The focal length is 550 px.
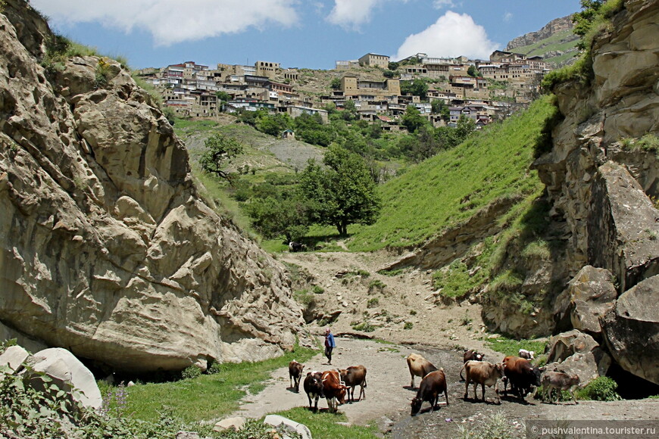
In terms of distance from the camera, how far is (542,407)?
13.2 meters

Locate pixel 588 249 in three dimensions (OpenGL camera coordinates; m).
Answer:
(9.52, -1.10, -20.12)

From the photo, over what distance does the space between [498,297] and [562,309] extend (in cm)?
836

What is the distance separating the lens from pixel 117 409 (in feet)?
33.2

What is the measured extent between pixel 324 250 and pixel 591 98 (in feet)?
82.8

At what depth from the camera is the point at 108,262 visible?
15234 millimetres

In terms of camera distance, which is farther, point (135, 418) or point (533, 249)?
point (533, 249)

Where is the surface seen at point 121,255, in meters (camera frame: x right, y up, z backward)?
(-5.97, -1.03, -15.70)

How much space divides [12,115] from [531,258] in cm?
2202

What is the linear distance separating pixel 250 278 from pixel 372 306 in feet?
40.6

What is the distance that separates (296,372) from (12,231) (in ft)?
27.4

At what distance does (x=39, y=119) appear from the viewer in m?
13.9

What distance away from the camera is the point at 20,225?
41.1ft

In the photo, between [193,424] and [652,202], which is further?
[652,202]

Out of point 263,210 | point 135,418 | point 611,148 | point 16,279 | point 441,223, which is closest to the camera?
point 135,418

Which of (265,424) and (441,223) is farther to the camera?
(441,223)

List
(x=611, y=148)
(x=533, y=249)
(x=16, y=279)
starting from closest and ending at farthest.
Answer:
(x=16, y=279) < (x=611, y=148) < (x=533, y=249)

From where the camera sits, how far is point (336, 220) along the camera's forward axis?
48844 millimetres

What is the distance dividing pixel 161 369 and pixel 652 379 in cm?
1332

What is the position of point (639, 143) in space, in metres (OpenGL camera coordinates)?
(10.66, 2.62, -18.78)

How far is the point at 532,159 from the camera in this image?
1287 inches

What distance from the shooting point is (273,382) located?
56.2 ft

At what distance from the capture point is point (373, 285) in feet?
113
